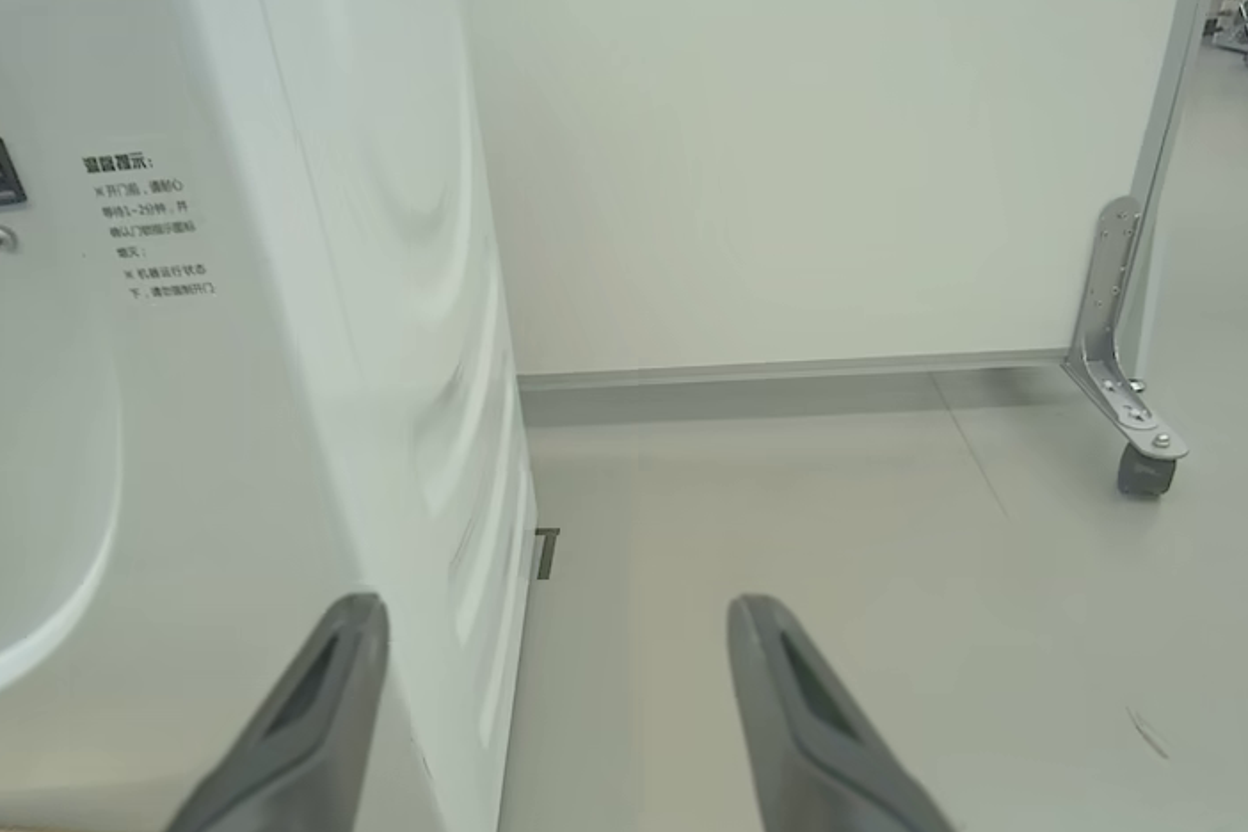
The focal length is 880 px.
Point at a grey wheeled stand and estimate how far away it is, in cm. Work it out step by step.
Location: (1152, 441)
Edge pixels: (1095, 236), (1139, 496)
Span in pixels = sqrt((1139 - 1095)^2 + (496 - 236)^2) = 264 px
Actual span: about 24.8 cm
Distance from the camera = focal length * actual span / span in pixels = 880 * 24.8 / 264 = 82.7 cm
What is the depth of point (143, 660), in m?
0.384
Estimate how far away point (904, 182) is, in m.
0.797
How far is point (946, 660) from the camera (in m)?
0.672
